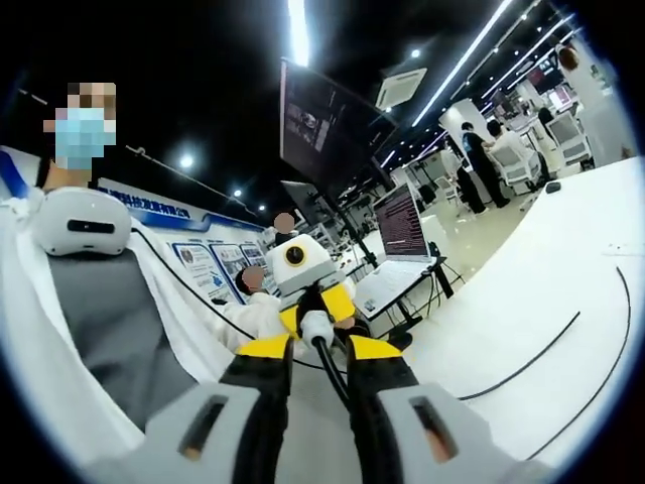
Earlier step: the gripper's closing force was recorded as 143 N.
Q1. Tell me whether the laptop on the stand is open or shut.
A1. The laptop is open, with its screen lit.

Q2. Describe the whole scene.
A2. This is a wide fisheye view of a bright indoor workspace with a dark ceiling and strip lights, with grey and yellow gripper jaws in the foreground. A masked person in white stands on the left, and a laptop and monitors are near the middle beside a long white table. More people and white chairs are in the background, and display panels line the wall on the left.

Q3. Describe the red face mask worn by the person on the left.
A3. The face mask on the person at the left is light blue, not red.

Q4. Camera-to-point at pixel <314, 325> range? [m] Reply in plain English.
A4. From the viewpoint of this photo, the point at pixel <314, 325> is 0.12 metres away.

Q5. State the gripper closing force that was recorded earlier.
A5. The recorded gripper closing force was 143 N.

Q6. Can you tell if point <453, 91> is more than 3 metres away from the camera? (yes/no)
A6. Yes

